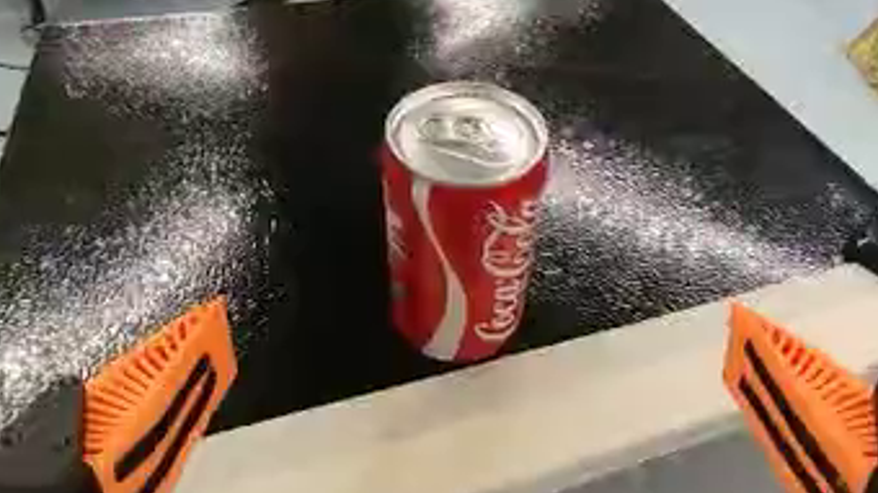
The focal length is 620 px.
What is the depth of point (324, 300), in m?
0.28
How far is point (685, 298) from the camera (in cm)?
29.1
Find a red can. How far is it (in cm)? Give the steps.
Location: (466, 243)
Opposite edges: (386, 223), (535, 223)
Apparent size = 535 - 386 = 149 px
Real size ≈ 5.2 cm
Depth = focal length * real size / apparent size = 620 * 5.2 / 149 = 21.6 cm
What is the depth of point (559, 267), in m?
0.30
